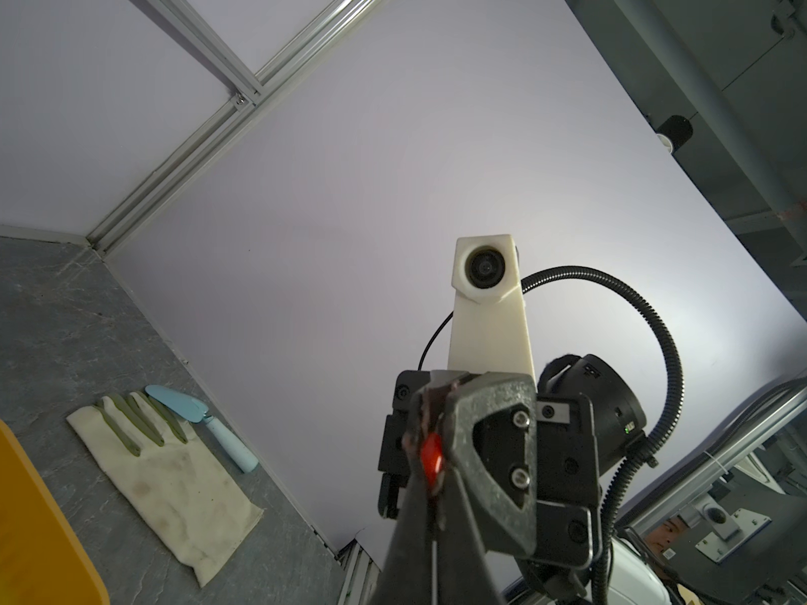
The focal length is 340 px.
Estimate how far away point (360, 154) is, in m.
0.642
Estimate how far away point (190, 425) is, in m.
0.522
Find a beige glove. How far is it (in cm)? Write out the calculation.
Location: (177, 486)
Edges: (103, 397), (233, 551)
Apparent span = √((233 - 103)² + (551 - 397)²) = 202 px
Physical span ≈ 25.3 cm
Distance from the camera = focal length × physical span / apparent span = 340 × 25.3 / 202 = 42.6 cm
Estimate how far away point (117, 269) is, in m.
0.636
